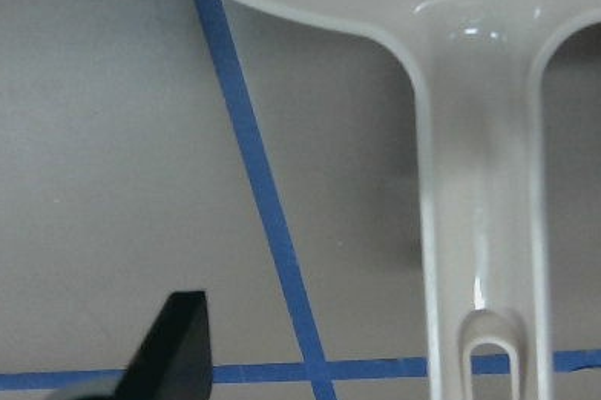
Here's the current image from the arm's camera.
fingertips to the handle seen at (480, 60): 6.5 cm
